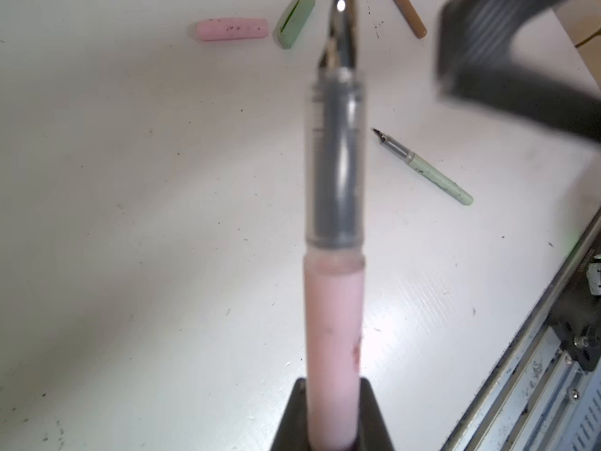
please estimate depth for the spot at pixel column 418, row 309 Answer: 26.2 centimetres
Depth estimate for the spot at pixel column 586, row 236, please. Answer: 34.5 centimetres
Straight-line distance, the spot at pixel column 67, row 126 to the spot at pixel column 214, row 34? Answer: 12.3 centimetres
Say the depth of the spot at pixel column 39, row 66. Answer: 22.1 centimetres
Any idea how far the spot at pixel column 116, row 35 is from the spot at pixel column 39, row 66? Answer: 5.3 centimetres
